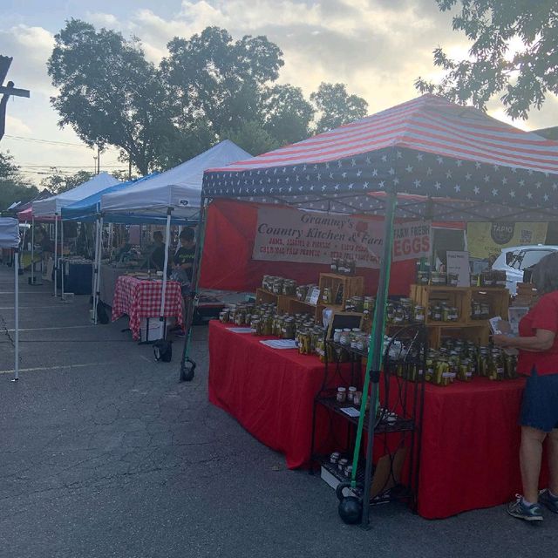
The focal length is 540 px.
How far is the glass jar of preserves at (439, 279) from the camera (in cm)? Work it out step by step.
Edge pixels: (429, 280), (447, 279)
Physical size ≈ 13.6 cm
Size in pixels = √((447 − 429)² + (280 − 279)²) = 18 px
Depth = focal length × physical size ÷ size in pixels = 540 × 13.6 ÷ 18 = 408.0 cm
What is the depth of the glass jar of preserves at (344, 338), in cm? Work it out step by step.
Edge pixels: (345, 328), (345, 345)
Physical size ≈ 12.4 cm
Size in pixels = 345 − 328 = 17 px
Depth = focal length × physical size ÷ size in pixels = 540 × 12.4 ÷ 17 = 393.9 cm
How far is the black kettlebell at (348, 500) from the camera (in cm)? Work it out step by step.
Edge pixels: (347, 481), (350, 525)
Physical size ≈ 27.8 cm
Size in pixels = √((350 − 347)² + (525 − 481)²) = 44 px
Depth = focal length × physical size ÷ size in pixels = 540 × 27.8 ÷ 44 = 341.2 cm
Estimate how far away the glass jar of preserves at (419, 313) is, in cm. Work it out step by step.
Edge pixels: (419, 305), (419, 322)
Physical size ≈ 12.9 cm
Size in pixels = 322 − 305 = 17 px
Depth = focal length × physical size ÷ size in pixels = 540 × 12.9 ÷ 17 = 409.8 cm
